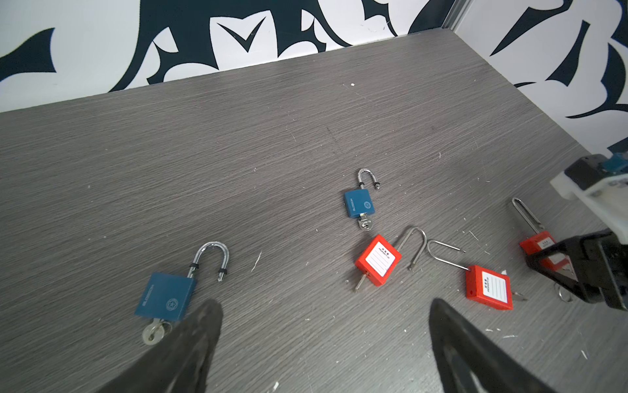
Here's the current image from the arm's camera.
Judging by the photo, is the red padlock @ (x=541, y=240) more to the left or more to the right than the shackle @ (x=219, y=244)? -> Right
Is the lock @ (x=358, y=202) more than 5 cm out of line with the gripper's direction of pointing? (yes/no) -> Yes
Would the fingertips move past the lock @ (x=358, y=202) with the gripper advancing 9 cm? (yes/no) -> No
